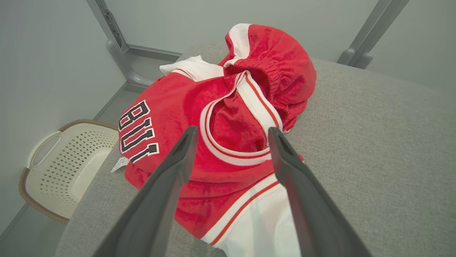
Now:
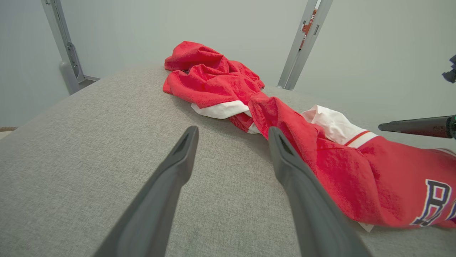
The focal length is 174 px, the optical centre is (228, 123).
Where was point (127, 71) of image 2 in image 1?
hidden
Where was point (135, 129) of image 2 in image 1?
hidden
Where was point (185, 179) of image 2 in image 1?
on the gripper
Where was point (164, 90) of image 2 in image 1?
hidden
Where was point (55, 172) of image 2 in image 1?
[173, 232]
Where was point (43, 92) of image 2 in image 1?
[98, 76]
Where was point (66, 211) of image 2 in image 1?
out of view
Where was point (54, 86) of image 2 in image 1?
[106, 68]
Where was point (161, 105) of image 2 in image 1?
hidden
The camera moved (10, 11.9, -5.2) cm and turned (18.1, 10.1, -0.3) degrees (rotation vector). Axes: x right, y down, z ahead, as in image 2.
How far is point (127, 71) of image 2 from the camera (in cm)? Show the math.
Same point in image 1: hidden, so can't triangulate
Estimated depth: about 39.3 cm
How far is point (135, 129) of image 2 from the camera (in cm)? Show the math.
Same point in image 1: hidden, so can't triangulate
Estimated depth: about 24.7 cm
